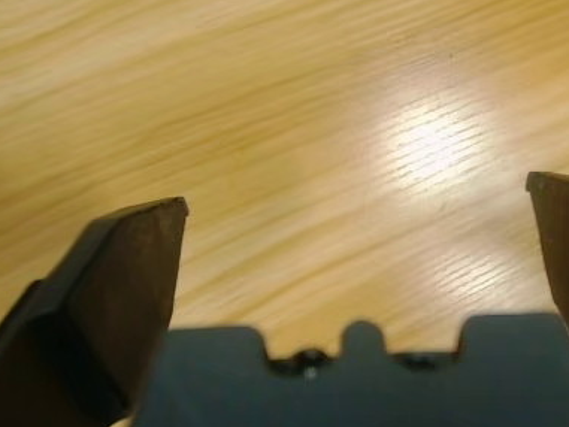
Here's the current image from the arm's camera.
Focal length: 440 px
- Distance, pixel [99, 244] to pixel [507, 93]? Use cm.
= 20.1
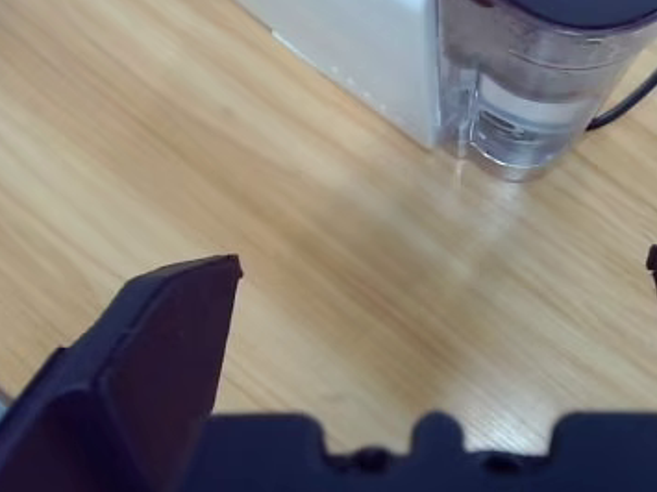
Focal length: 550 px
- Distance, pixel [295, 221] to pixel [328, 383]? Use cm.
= 9.8
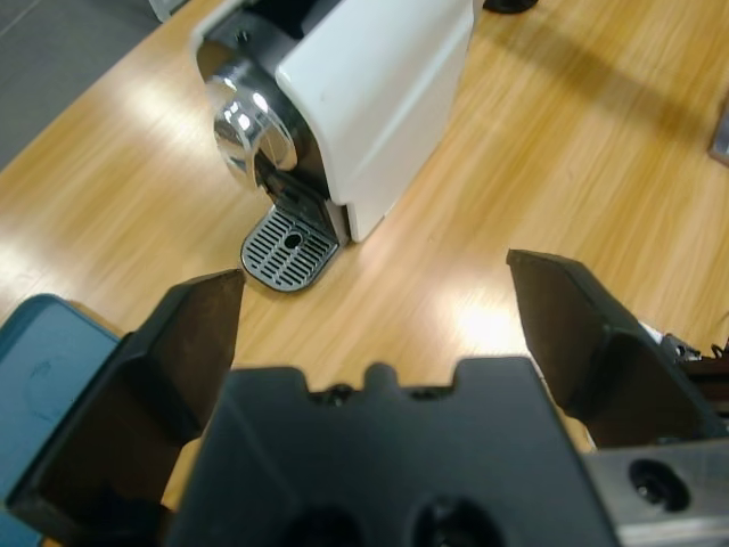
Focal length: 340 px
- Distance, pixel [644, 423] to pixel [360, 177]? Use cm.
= 23.5
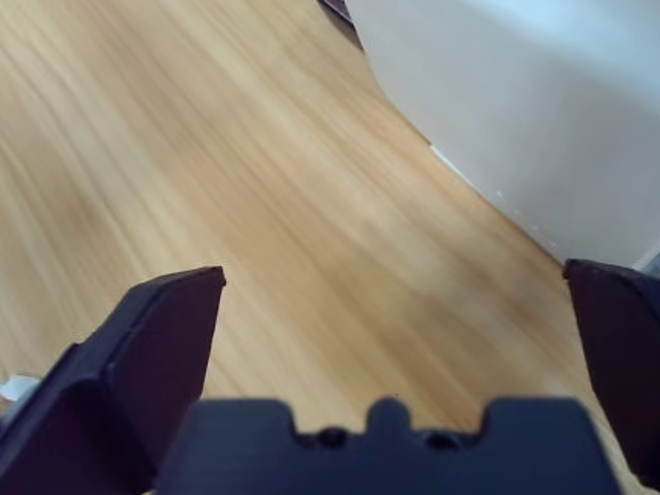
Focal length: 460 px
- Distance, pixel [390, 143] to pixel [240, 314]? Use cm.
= 13.2
